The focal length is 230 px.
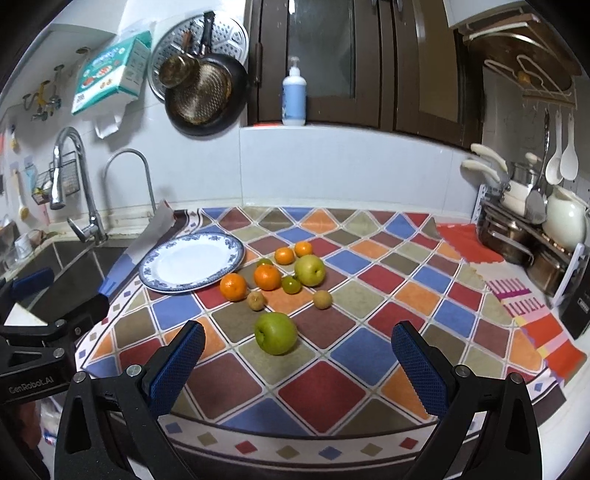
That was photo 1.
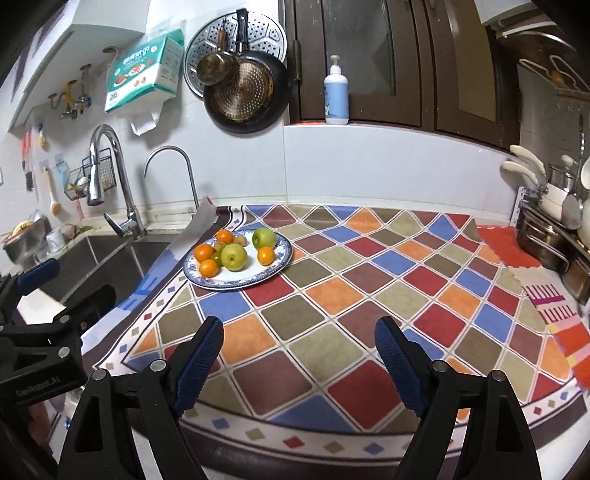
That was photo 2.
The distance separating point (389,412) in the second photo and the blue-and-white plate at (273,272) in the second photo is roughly 277mm.
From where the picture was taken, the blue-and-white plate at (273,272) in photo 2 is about 380mm away.
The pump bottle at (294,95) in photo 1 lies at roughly 447mm from the camera.
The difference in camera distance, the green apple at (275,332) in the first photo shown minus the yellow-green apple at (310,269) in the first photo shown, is -109mm.
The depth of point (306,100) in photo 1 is 507mm.
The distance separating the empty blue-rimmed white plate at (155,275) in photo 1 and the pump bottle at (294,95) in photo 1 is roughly 498mm.
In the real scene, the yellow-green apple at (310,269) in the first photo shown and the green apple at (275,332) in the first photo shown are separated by 131mm, point to point.
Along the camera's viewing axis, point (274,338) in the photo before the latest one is 229mm out.
